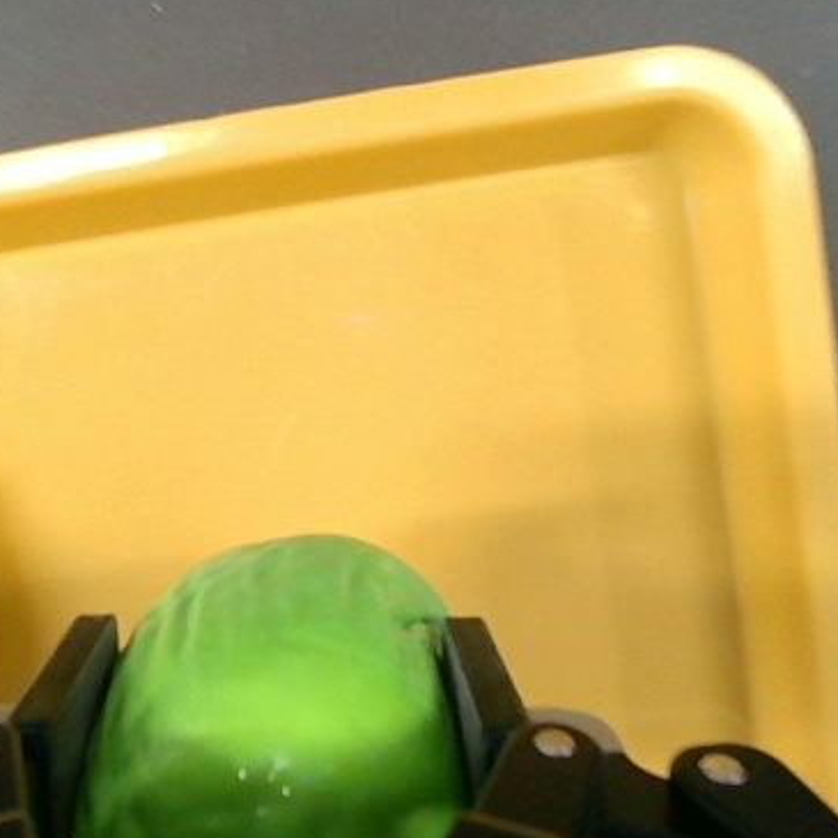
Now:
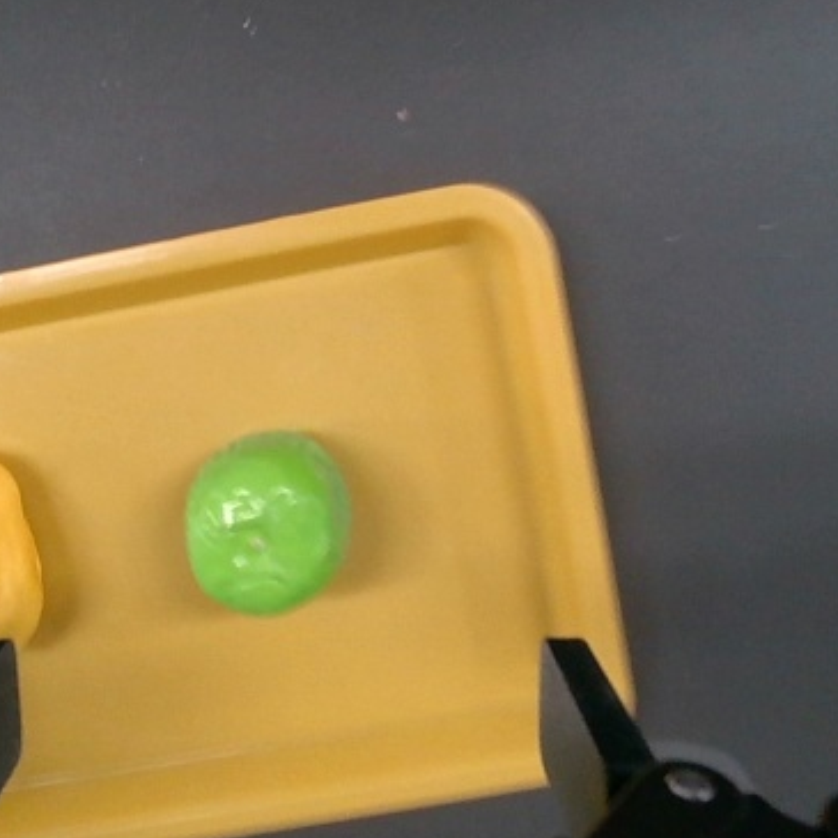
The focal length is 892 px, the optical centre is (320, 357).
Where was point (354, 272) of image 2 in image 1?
[478, 188]
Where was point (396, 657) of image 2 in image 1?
hidden
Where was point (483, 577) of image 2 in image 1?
[653, 657]
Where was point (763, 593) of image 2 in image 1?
out of view
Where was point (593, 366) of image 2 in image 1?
[835, 343]
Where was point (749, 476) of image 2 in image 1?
out of view
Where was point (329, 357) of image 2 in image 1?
[434, 316]
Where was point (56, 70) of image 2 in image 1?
out of view
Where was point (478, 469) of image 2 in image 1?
[654, 495]
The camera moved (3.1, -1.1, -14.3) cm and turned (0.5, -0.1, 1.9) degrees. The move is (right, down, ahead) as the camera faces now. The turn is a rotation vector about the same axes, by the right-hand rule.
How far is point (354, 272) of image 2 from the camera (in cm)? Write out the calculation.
Same point in image 1: (478, 188)
Lens distortion: small
Corrected for the turn = (478, 188) rotated by (-0.5, 0.1, -1.9) degrees = (474, 191)
Parallax in x = 474 - 354 = 120 px
Pixels from centre = 474 - 320 = 154 px
Depth = (focal length * move right - pixels from centre * move ahead) / parallax = (892 * 3.1 - 154 * (-14.3)) / 120 = (2765.2 - (-2202.2)) / 120 = 4967.4 / 120 = 41.4 cm
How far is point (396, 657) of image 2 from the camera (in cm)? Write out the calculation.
Same point in image 1: hidden, so can't triangulate
Depth by eye: about 41.9 cm
